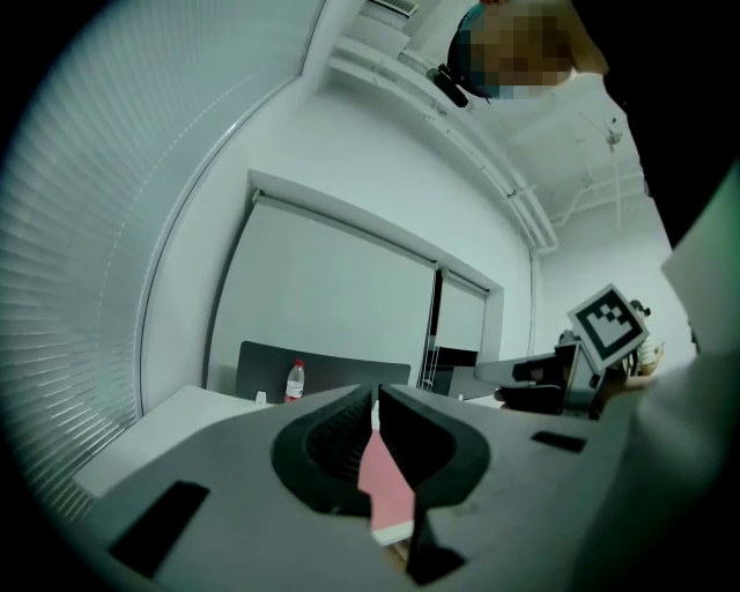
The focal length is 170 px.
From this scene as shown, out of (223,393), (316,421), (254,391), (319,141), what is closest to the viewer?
(316,421)

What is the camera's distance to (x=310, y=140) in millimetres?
801

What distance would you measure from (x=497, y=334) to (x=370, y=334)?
1.31 m

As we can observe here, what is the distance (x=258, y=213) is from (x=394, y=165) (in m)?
0.94

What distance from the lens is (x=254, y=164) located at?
2.162ft

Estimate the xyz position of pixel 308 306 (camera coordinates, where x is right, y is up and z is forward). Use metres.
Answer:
(-0.316, -0.053, 0.874)

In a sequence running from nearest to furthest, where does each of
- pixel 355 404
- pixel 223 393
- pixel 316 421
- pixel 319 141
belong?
pixel 316 421 → pixel 355 404 → pixel 223 393 → pixel 319 141

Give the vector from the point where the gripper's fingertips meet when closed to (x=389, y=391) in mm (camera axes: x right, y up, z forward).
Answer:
(4, -3, -15)

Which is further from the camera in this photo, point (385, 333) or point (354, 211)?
point (385, 333)

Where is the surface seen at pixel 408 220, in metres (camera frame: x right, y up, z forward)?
(0.247, 0.479, 1.021)

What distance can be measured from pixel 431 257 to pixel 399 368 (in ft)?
2.74

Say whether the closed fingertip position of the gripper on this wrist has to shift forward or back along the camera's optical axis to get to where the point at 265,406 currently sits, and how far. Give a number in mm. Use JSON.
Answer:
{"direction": "forward", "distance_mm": 463}

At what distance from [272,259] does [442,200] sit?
49.94 inches

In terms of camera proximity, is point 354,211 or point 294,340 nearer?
point 294,340

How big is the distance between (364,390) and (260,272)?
895 mm

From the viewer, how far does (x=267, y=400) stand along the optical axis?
59.0 centimetres

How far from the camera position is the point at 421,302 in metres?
1.19

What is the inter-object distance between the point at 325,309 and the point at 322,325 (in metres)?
0.09

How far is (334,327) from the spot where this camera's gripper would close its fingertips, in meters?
0.84

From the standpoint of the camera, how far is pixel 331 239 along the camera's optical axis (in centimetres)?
96.0

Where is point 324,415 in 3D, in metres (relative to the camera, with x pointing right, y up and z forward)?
(-0.020, -0.052, 0.067)

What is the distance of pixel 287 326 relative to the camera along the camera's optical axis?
2.694 feet

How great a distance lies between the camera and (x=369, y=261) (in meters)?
1.05

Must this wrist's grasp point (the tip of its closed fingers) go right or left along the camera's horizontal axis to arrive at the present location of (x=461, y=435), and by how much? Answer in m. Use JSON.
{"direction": "right", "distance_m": 0.025}

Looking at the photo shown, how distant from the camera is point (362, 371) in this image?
2.503ft

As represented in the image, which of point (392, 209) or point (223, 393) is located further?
point (392, 209)

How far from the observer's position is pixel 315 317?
0.88 metres
